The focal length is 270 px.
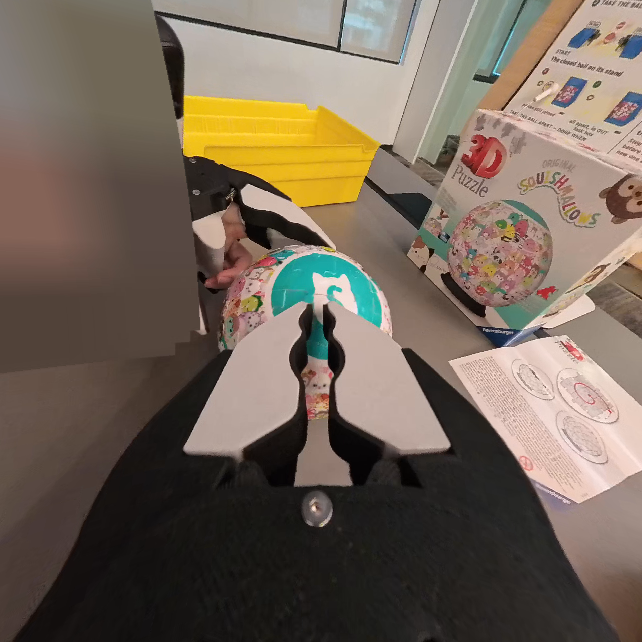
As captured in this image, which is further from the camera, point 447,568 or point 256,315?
point 256,315

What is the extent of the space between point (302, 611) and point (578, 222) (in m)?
0.330

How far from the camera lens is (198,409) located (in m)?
0.074

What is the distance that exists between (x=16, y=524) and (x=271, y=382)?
0.701 ft

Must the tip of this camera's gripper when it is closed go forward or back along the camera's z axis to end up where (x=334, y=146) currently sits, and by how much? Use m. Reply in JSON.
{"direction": "forward", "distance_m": 0.262}

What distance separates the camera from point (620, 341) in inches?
15.15

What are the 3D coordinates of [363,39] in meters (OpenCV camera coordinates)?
(0.393, -2.575, 2.465)

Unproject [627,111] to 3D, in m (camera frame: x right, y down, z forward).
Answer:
(0.316, -0.215, 0.277)

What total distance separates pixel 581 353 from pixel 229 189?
1.507 feet

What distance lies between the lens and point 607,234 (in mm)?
223

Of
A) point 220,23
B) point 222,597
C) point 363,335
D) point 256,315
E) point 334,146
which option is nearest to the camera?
point 222,597

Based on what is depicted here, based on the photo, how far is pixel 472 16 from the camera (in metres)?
2.384

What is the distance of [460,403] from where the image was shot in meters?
0.076

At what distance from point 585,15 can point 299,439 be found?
53.1cm

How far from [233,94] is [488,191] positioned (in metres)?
2.834

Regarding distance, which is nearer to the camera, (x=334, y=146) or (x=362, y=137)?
(x=334, y=146)

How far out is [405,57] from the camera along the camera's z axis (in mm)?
2653

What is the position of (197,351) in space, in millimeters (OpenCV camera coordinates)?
(-119, 30, 259)

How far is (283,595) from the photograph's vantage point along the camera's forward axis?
0.040 m

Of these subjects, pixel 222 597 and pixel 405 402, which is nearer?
pixel 222 597

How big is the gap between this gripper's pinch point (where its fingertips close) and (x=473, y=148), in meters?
0.297

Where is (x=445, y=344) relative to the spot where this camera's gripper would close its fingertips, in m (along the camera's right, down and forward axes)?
(0.149, 0.035, 0.176)

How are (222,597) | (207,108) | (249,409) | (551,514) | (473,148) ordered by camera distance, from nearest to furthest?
1. (222,597)
2. (249,409)
3. (551,514)
4. (473,148)
5. (207,108)

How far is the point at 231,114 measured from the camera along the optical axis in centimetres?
48.5

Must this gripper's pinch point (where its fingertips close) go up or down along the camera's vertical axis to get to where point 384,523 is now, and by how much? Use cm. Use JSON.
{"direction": "down", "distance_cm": 4.3}

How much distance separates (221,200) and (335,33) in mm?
3231

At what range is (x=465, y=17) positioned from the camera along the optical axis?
2291 mm
